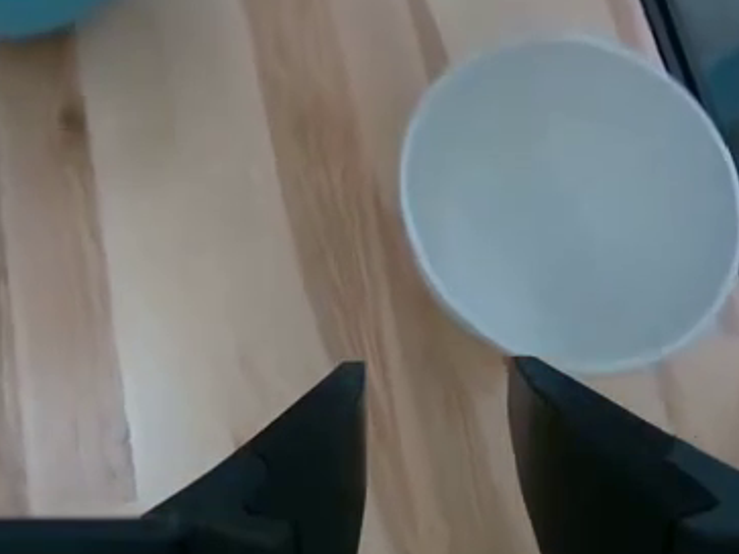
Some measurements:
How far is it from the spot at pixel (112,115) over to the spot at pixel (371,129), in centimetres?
Approximately 13.1 centimetres
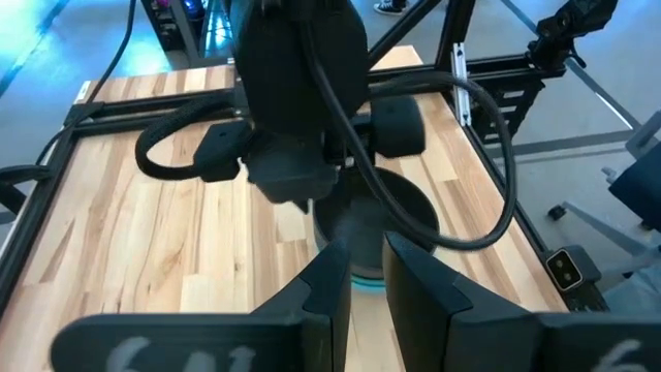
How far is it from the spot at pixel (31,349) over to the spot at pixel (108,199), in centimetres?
Approximately 22.8 centimetres
